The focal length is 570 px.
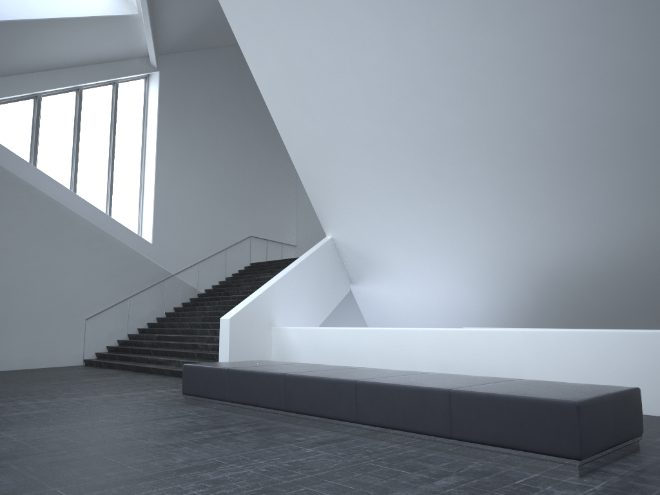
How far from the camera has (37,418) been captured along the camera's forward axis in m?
6.99

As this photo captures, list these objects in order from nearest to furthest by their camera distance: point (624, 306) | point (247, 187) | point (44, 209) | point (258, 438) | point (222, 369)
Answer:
point (258, 438), point (222, 369), point (624, 306), point (44, 209), point (247, 187)

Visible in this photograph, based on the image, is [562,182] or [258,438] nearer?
[258,438]

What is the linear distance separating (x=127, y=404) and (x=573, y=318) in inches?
368

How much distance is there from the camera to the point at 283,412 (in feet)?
22.1

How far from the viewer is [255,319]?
12.3 meters

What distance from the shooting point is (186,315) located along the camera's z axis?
17.9 metres

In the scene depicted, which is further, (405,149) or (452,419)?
(405,149)

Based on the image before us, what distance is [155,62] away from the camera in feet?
61.1

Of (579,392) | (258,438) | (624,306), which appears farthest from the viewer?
(624,306)

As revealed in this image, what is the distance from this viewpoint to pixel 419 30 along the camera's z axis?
366 inches

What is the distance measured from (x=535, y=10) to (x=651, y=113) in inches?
84.3

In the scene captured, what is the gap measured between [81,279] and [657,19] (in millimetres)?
14730

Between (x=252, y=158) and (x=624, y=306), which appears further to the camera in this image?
(x=252, y=158)

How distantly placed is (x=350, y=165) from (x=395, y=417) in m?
8.63

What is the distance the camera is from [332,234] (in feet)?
54.9

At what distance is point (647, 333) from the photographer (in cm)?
748

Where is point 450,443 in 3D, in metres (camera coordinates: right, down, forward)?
(1.09, 1.76, 5.14)

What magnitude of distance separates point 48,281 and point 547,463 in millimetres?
14106

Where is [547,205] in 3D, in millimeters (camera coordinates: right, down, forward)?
(3984, -761, 10469)

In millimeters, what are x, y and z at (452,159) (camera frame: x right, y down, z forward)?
(2376, -1712, 11121)

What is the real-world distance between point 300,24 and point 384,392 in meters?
7.79

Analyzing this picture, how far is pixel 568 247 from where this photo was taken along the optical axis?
10.9 meters
